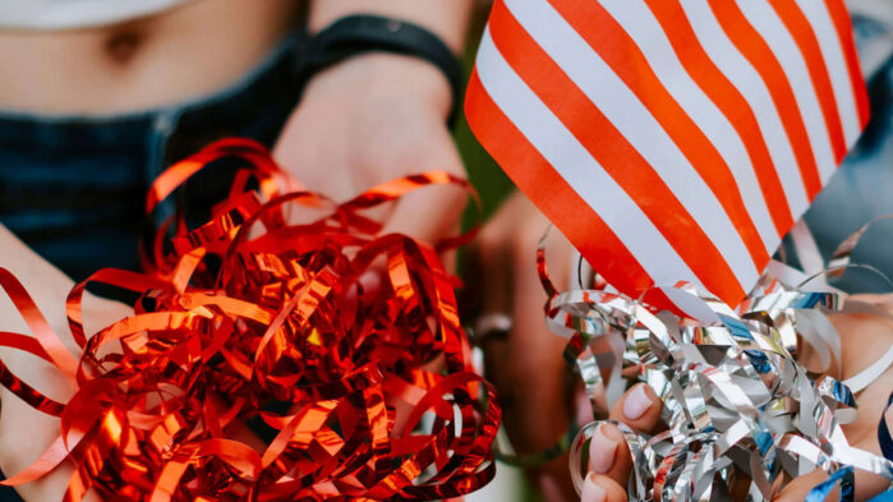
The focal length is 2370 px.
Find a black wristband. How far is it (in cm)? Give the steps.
Location: (378, 42)
Edges: (300, 36), (460, 61)
Size in the image = sqrt((460 - 300)^2 + (61 - 36)^2) = 162 px
Actual size: about 6.3 cm
Depth = focal length * actual size / size in the image = 2370 * 6.3 / 162 = 92.2 cm
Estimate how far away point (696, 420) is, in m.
0.785
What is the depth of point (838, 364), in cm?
81.5
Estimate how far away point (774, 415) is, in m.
0.785
